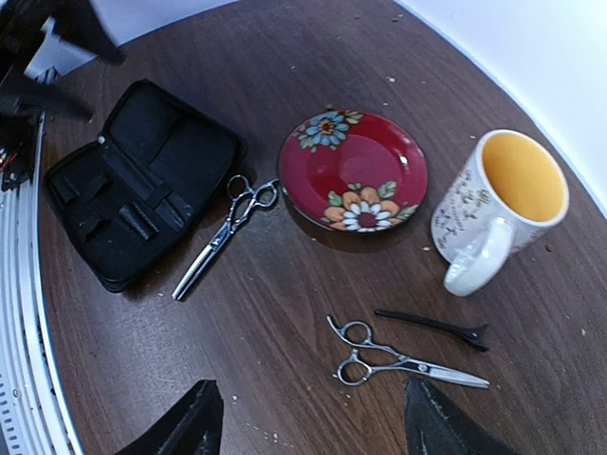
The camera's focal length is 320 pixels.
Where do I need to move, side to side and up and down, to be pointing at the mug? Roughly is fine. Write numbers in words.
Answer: Seven inches right; zero inches up.
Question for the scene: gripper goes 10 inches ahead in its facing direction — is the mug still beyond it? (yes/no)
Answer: No.
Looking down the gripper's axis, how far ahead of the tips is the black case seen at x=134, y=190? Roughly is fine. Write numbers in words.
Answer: Ten inches.
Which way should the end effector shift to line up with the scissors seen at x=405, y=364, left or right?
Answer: Right.
